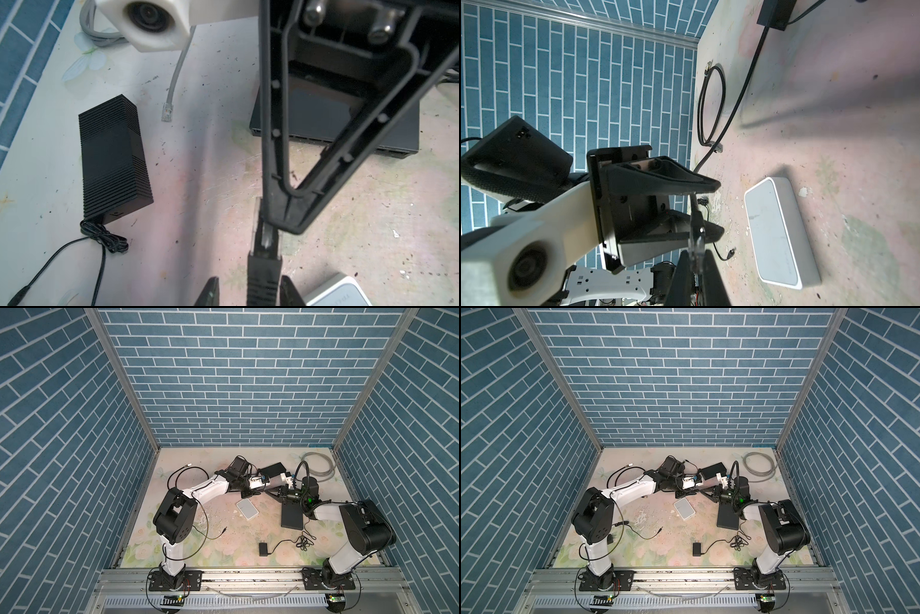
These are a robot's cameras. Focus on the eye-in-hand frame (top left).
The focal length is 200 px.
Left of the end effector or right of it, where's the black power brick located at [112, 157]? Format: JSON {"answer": "left"}
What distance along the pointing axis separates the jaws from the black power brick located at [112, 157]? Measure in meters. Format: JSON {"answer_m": 0.157}
